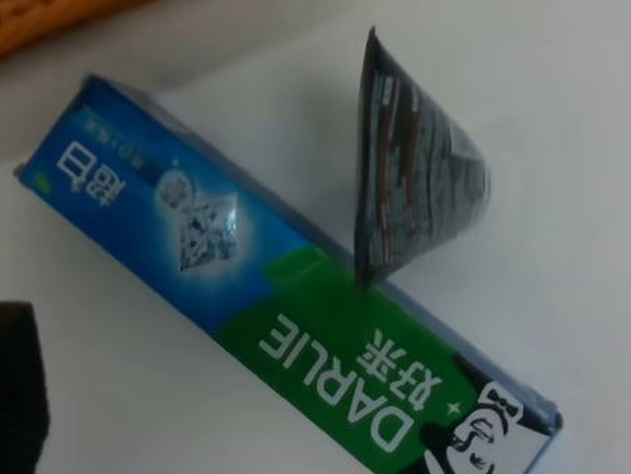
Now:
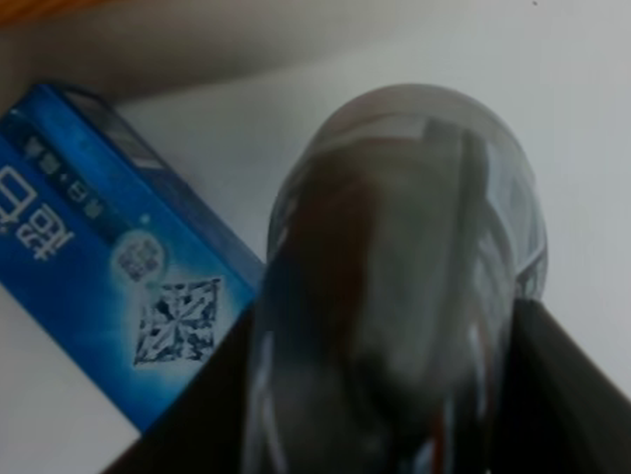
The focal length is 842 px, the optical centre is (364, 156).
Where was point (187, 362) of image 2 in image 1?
[219, 261]
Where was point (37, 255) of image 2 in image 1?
[102, 203]
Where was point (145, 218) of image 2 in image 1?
[175, 161]
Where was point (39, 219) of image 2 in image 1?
[101, 176]
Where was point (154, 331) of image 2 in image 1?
[192, 243]
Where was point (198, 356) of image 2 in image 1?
[226, 256]
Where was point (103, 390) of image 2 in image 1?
[161, 294]
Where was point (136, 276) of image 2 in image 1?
[174, 205]
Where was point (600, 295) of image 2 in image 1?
[538, 178]
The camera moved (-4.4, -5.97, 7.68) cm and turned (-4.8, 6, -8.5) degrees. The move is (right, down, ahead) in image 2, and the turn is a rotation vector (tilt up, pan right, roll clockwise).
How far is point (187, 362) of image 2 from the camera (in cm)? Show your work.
In image 1: (219, 261)
Lens distortion: small
Corrected for the turn = (219, 261) rotated by (4.8, -6, 8.5) degrees = (119, 162)
Parallax in y = 162 − 362 = -200 px
Pixels from centre = 162 − 156 = 6 px
Depth = (focal length × move down − pixels from centre × move ahead) / parallax = (842 × (-5.97) − 6 × 7.68) / (-200) = (-5026.74 − 46.08) / (-200) = -5072.82 / (-200) = 25.4 cm
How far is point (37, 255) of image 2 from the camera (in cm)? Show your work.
In image 1: (102, 203)
Lens distortion: small
Corrected for the turn = (102, 203) rotated by (4.8, -6, 8.5) degrees = (3, 86)
Parallax in y = 86 − 255 = -169 px
Pixels from centre = 86 − 156 = -70 px
Depth = (focal length × move down − pixels from centre × move ahead) / parallax = (842 × (-5.97) − (-70) × 7.68) / (-169) = (-5026.74 − (-537.6)) / (-169) = -4489.14 / (-169) = 26.6 cm
